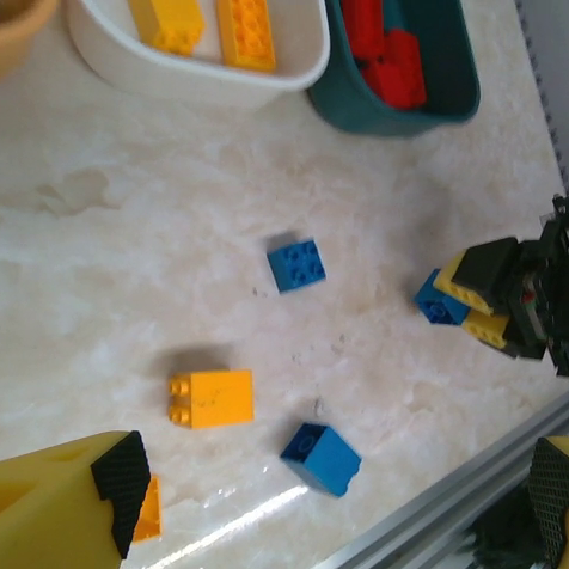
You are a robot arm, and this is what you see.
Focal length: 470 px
Query: If you scanned the image starting at its left edge, which would you reach last, the yellow brick at pixel [254, 49] or the red lego at pixel [403, 48]?
Result: The red lego.
Query: Taking x as the pixel column, increasing rightward, which object would argmin over x return: the yellow brick at pixel [254, 49] or the red lego at pixel [403, 48]?
Result: The yellow brick.
Query: To push the white tray at pixel [102, 30] off the nearer of the photo's left and right edges, which side of it do I poke, right or left?
Result: Right.
